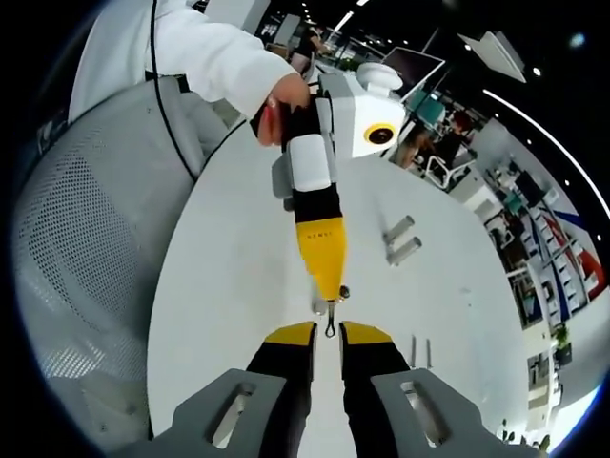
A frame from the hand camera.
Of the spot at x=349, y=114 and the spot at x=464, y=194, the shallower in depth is the spot at x=349, y=114.
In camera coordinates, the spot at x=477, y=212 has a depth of 2.922 m.
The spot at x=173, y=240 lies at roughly 0.199 m from the camera.
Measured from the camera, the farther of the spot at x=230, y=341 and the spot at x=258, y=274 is the spot at x=258, y=274.
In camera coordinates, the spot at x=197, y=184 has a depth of 0.259 m.
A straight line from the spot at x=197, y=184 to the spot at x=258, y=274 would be 0.166 m long.
